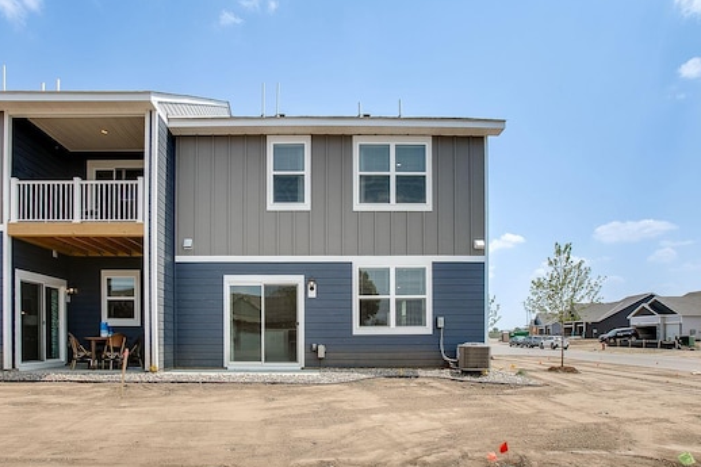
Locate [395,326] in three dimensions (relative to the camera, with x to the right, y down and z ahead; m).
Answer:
(1.02, 2.11, 13.26)

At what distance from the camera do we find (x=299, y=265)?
13172 mm

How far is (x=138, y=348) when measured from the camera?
13.4 metres

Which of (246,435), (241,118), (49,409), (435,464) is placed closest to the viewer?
(435,464)

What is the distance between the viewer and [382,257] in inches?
524

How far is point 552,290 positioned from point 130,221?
13.3 metres

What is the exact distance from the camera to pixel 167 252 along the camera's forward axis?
12600mm

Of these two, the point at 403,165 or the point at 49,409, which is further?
the point at 403,165

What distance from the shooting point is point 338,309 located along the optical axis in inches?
519

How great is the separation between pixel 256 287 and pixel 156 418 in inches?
211

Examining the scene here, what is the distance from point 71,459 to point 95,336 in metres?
8.95

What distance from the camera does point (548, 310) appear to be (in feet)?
65.0

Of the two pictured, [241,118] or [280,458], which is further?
[241,118]

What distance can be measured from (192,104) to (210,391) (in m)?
7.70

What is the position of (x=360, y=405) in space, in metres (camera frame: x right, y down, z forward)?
(0.16, 2.71, 9.28)

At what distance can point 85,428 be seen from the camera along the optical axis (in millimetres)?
7375

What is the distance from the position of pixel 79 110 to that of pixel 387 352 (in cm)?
843

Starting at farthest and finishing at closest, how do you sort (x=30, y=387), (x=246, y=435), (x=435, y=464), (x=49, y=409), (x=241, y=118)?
(x=241, y=118) > (x=30, y=387) > (x=49, y=409) > (x=246, y=435) > (x=435, y=464)

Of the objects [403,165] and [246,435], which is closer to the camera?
[246,435]

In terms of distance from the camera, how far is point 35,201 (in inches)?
474

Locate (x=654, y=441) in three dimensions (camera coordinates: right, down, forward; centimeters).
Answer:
(365, 250, 717)

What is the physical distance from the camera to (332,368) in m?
13.1

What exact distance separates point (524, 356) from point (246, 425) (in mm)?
24762
